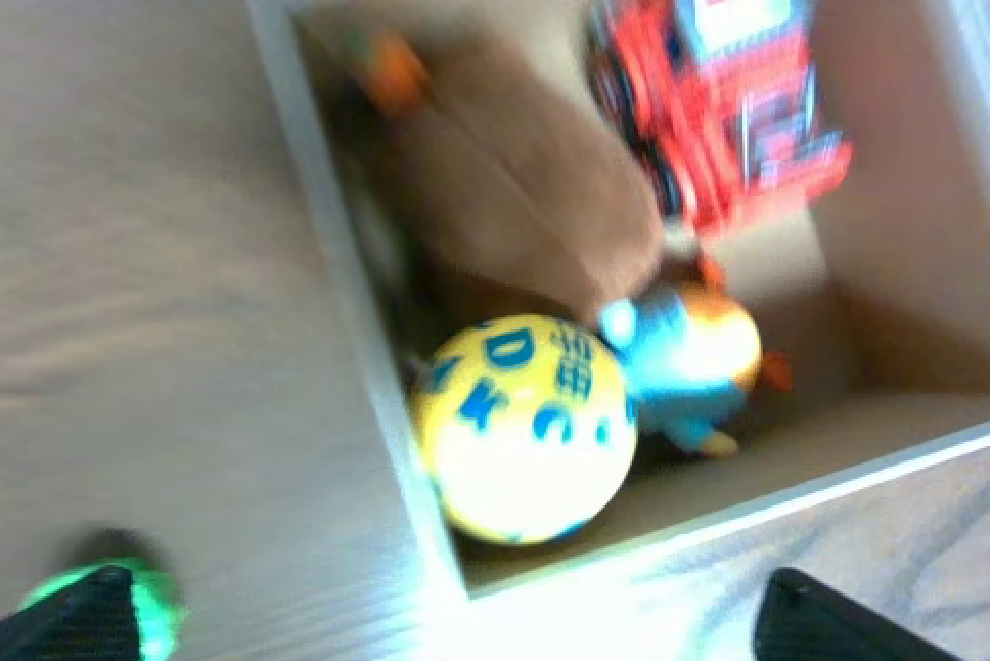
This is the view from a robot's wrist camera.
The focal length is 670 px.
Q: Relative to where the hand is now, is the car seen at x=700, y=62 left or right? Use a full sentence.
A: Aligning the TCP with the car seen at x=700, y=62 requires a shift to the right.
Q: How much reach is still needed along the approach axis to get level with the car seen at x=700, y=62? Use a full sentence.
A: The gripper's remaining advance to be level with the car seen at x=700, y=62 is 168 mm.
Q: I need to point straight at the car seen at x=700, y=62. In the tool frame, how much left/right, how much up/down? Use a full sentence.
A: Aligning the claw with the car seen at x=700, y=62 in the gripper's frame takes 86 mm right and 67 mm up.
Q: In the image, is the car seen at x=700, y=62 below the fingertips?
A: No.
